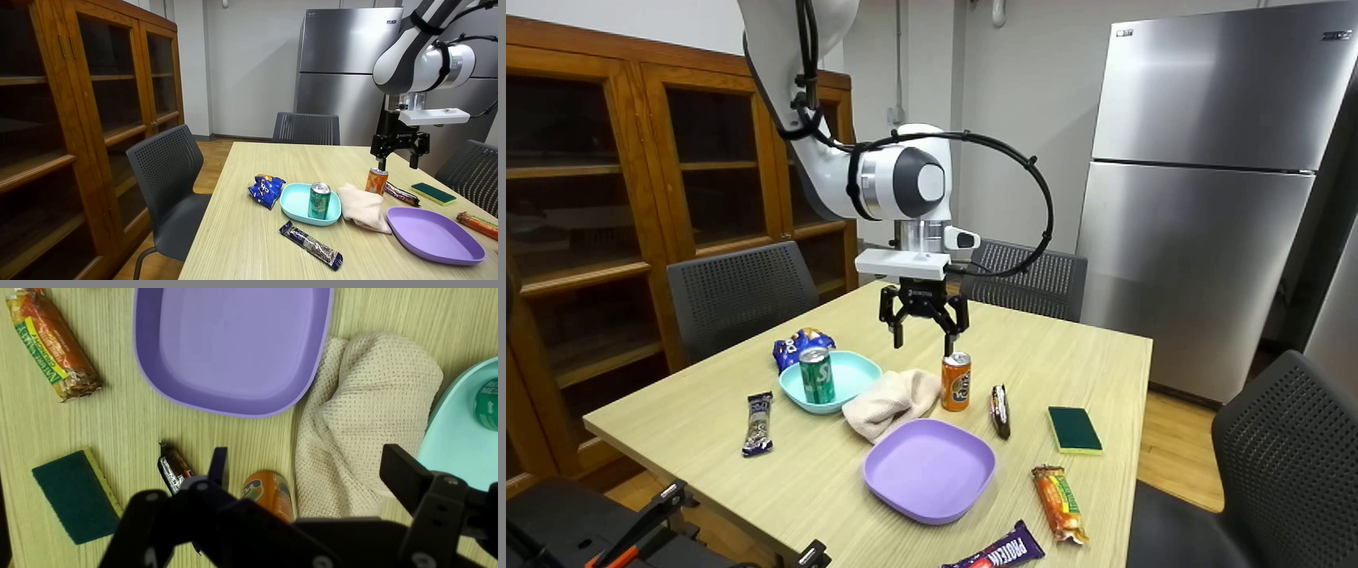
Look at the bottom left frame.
Depth check: which is nearer the camera, the cloth near [370, 416] or the black-wrapped bar near [173, 469]?
Answer:
the cloth
For a 6 inches opening, is the sponge near [78, 498] narrow enough?
Answer:
yes
In the real world, how long is the sponge near [78, 498] (inches)? No need to be exact.
Answer:
4 inches
